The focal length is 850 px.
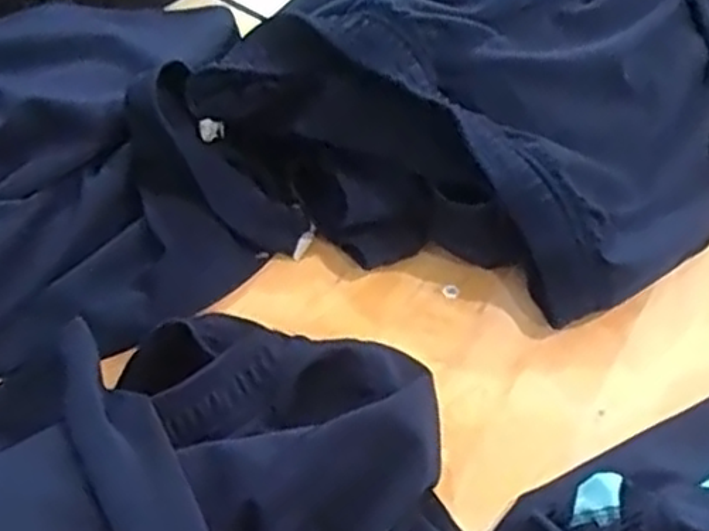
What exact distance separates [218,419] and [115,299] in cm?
13.6

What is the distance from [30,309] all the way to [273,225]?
172 mm

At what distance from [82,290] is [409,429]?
9.74 inches

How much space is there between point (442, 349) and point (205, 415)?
0.18m

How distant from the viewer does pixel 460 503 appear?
531mm

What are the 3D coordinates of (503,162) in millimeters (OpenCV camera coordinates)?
(102, -71, 581)

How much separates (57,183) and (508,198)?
32.0cm

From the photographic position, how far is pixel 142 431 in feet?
1.55

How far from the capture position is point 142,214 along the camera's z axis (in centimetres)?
61.5

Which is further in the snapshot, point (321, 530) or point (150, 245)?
point (150, 245)

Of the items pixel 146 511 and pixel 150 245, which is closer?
pixel 146 511

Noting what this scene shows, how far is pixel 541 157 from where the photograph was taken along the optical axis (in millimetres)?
588

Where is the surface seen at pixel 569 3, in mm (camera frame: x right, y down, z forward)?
(176, -214, 686)

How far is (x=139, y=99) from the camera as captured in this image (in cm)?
61.5

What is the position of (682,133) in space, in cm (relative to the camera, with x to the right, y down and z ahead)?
(27.2, -10.9, 69.6)

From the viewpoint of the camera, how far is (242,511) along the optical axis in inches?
18.31

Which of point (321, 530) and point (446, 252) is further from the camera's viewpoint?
point (446, 252)

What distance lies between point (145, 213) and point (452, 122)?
0.749 ft

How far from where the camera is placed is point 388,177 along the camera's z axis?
0.60 metres

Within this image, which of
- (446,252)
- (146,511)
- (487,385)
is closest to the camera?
(146,511)

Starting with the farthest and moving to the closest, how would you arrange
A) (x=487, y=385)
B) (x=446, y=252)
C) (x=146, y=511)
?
1. (x=446, y=252)
2. (x=487, y=385)
3. (x=146, y=511)

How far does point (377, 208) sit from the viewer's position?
614 millimetres

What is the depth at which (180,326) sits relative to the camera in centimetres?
52.9
